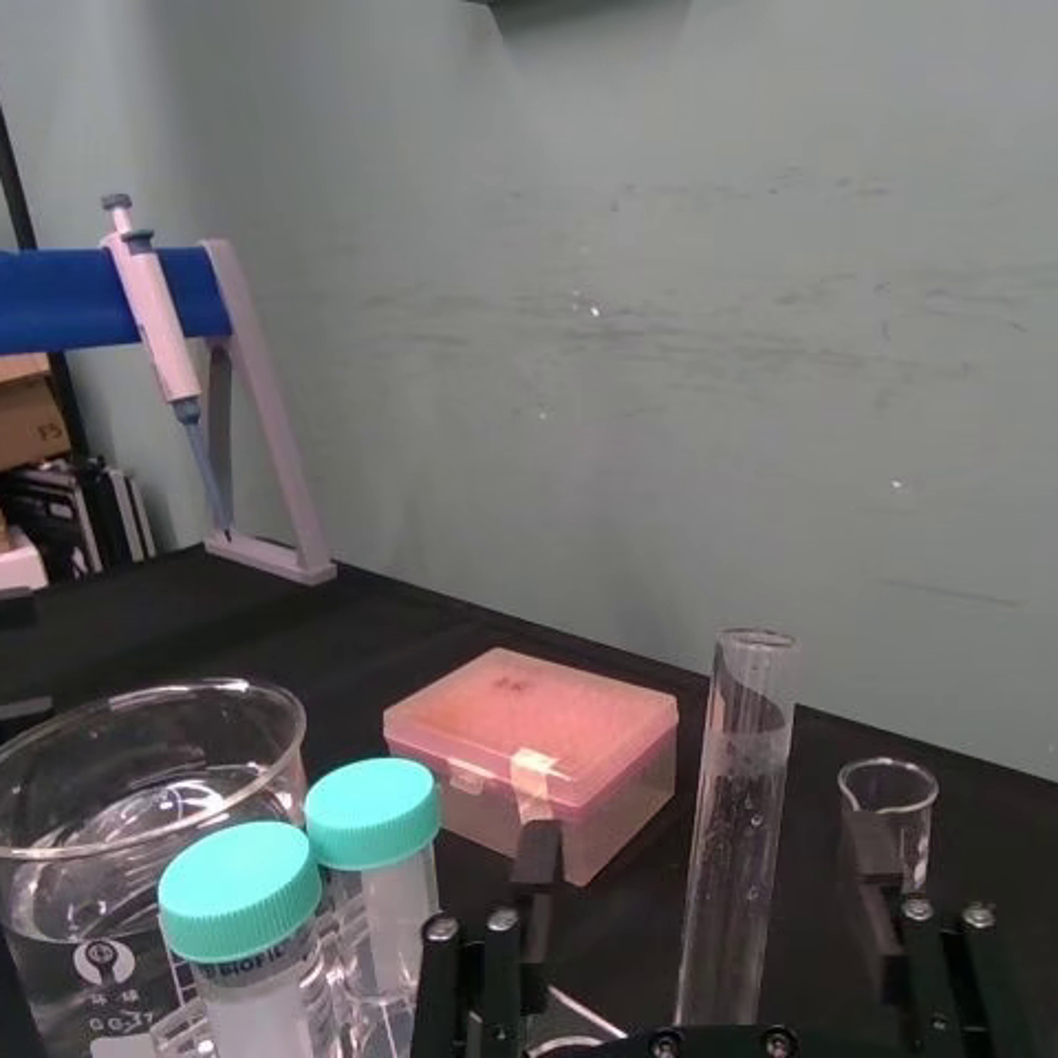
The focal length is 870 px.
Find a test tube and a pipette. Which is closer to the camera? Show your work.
Test tube: at (754, 662), depth ~ 17.4 cm
Pipette: at (131, 243), depth ~ 60.1 cm
Depths: 17.4 < 60.1
Answer: test tube
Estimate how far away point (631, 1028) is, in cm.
30.7
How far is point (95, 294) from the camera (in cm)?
60.5
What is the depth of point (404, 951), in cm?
23.5
